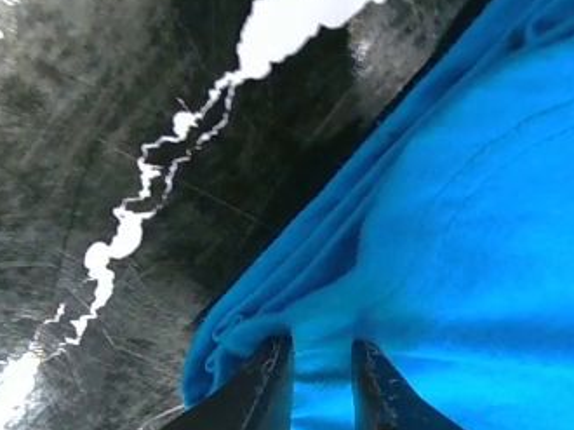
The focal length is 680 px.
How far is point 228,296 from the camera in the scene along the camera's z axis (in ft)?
0.477

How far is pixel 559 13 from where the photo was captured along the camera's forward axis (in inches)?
4.58

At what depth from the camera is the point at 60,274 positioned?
140mm

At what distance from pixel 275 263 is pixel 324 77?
39mm

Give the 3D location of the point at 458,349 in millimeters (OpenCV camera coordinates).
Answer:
(38, 29, 145)

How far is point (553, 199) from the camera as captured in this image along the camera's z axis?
0.436ft

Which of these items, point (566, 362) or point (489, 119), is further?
point (566, 362)

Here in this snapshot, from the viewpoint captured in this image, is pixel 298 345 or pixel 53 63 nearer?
pixel 53 63

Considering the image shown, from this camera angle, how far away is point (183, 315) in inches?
5.82

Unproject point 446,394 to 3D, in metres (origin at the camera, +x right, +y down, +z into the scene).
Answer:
(0.038, 0.042, 0.156)

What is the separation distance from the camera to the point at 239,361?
5.81 inches

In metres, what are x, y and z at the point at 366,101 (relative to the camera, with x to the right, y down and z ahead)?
(0.015, -0.021, 0.126)

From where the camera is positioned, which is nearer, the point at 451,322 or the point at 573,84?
the point at 573,84

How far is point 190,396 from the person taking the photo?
0.515ft

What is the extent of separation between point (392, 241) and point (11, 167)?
7.2 cm

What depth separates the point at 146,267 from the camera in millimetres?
141

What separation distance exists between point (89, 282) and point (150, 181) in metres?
0.027

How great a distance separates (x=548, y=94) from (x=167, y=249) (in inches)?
3.08

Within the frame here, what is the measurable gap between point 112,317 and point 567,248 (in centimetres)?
9.8

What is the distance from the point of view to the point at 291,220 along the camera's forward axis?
5.41 inches

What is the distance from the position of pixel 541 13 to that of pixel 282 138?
5.0 centimetres
